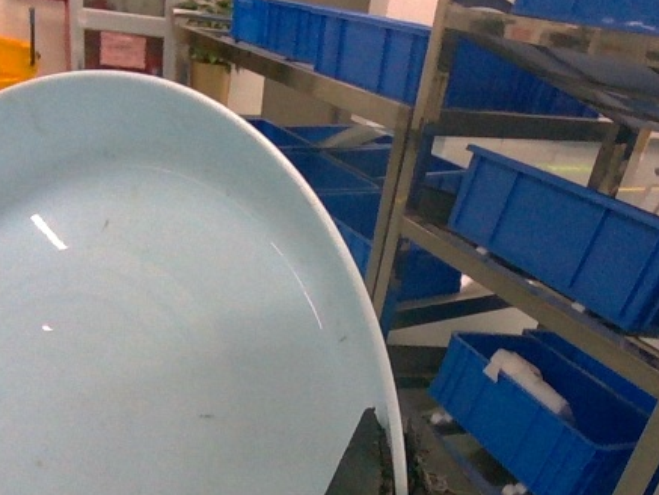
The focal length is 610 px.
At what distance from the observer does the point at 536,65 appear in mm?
1223

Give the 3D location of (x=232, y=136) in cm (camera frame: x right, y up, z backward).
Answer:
(-1.9, 2.1, -12.0)

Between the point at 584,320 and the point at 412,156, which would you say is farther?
the point at 412,156

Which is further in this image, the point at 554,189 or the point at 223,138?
the point at 554,189

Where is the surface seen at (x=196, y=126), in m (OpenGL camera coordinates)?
(-0.027, 0.025, -0.126)

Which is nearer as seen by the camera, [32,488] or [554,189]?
[32,488]

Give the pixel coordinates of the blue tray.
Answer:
(435, 273)

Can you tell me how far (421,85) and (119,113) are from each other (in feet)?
3.771

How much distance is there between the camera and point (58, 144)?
146 millimetres

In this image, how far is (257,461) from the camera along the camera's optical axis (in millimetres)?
112

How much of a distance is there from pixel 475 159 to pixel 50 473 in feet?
3.808

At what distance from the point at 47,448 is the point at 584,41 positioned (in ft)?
3.173

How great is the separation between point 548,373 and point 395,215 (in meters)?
0.594

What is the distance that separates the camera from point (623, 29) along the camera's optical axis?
3.102 ft

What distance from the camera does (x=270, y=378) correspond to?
4.55 inches

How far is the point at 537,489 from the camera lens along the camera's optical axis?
1.162 meters

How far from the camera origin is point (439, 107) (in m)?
1.232

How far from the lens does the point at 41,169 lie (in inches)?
5.94
